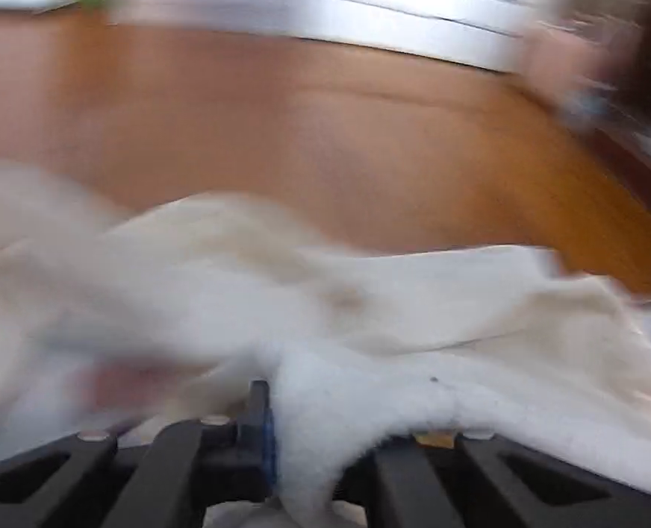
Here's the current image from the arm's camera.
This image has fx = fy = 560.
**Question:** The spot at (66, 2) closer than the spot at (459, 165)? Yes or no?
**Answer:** No.

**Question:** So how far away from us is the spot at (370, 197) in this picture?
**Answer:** 27.8 inches.

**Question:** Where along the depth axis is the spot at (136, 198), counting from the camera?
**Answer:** 23.5 inches.

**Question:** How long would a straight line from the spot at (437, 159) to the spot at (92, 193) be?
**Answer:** 20.1 inches.

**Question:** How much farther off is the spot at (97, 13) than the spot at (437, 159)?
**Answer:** 11.8 inches.

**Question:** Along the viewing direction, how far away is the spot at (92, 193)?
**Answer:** 23.1 inches.

